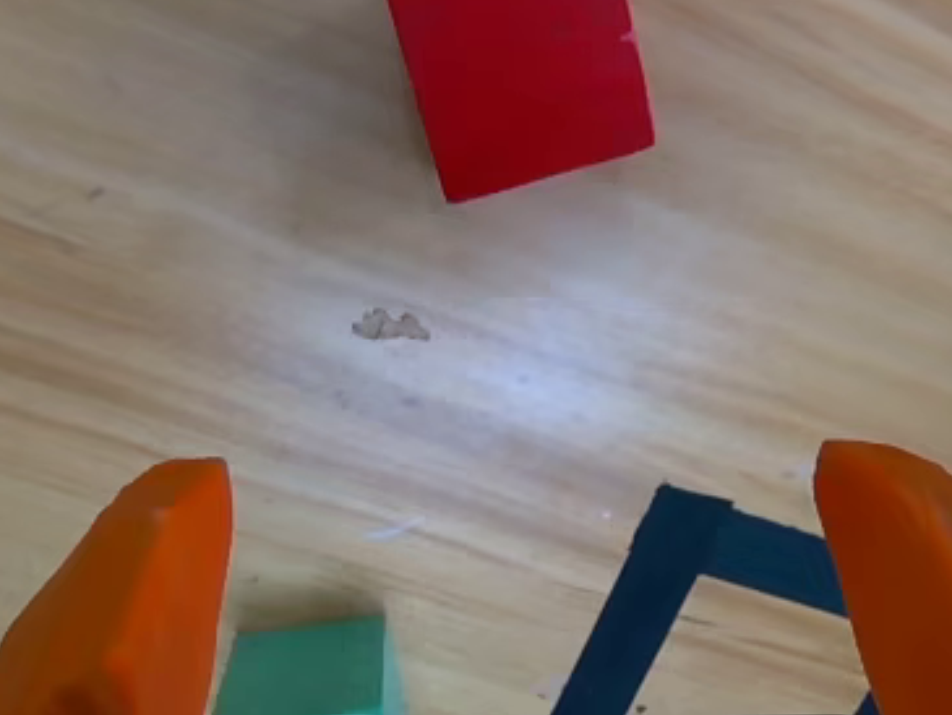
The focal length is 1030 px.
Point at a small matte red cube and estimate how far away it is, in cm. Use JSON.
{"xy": [515, 32], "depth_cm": 17.8}
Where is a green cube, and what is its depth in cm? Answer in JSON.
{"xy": [296, 684], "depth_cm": 24.4}
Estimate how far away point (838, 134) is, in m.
0.226
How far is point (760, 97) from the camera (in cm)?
22.3
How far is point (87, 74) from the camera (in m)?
0.215
